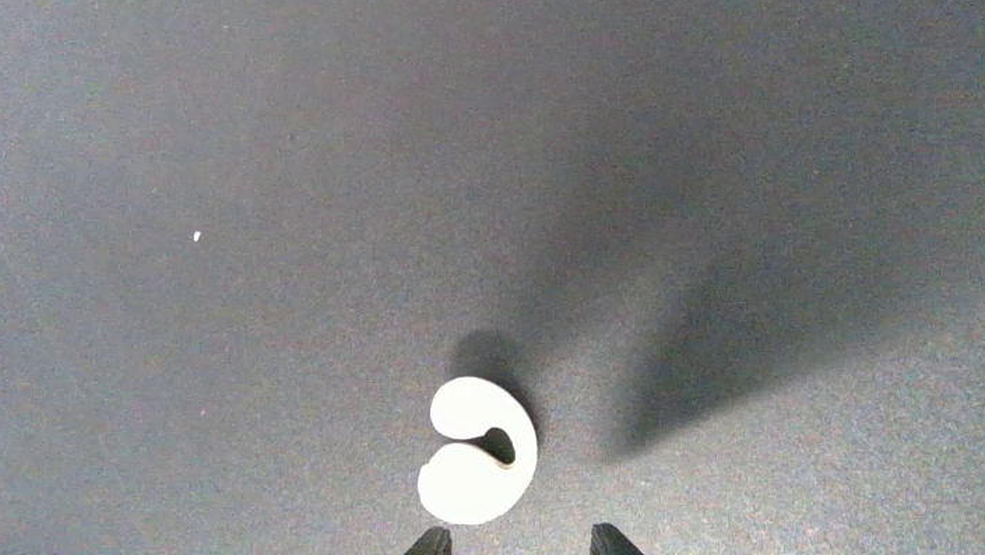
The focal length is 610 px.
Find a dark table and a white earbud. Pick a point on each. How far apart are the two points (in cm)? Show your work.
Dark table: at (338, 94), depth ≈ 13.8 cm
White earbud: at (470, 483), depth ≈ 12.7 cm
Offset across the image ≈ 8.9 cm
Depth offset = 13.8 − 12.7 = 1.1 cm
Straight-line distance = √(offset across the image² + depth offset²) = √(8.9² + 1.1²) = 9.0 cm
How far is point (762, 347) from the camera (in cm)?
11.0
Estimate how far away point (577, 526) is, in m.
0.13
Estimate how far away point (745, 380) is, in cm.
11.2
